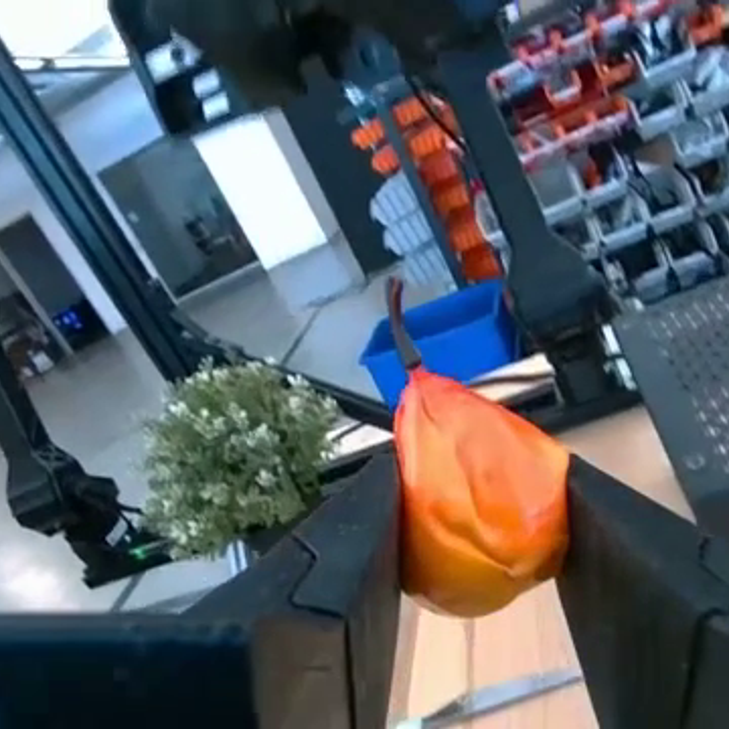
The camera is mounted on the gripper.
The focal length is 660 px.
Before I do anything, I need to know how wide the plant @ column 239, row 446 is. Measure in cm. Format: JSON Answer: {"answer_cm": 14.6}
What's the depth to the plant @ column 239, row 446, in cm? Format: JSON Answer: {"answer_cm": 52.0}
